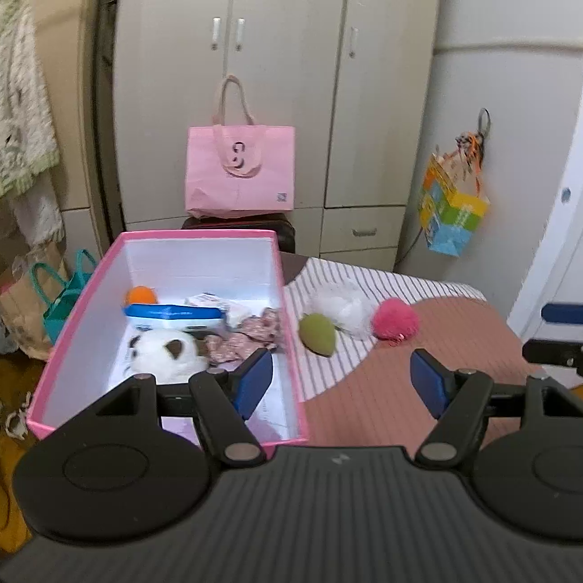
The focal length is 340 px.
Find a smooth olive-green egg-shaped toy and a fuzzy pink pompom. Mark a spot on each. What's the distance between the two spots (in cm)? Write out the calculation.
Smooth olive-green egg-shaped toy: at (318, 334), depth ≈ 38.9 cm
Fuzzy pink pompom: at (395, 319), depth ≈ 42.1 cm
Offset across the image ≈ 9.6 cm
Depth offset = 42.1 − 38.9 = 3.2 cm
Distance = √(offset across the image² + depth offset²) = √(9.6² + 3.2²) = 10.1 cm
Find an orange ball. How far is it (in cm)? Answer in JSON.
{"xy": [141, 295], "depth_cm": 38.0}
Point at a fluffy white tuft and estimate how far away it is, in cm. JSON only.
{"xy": [344, 307], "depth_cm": 41.8}
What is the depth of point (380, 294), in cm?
51.8
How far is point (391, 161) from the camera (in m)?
1.170
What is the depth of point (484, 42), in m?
0.757
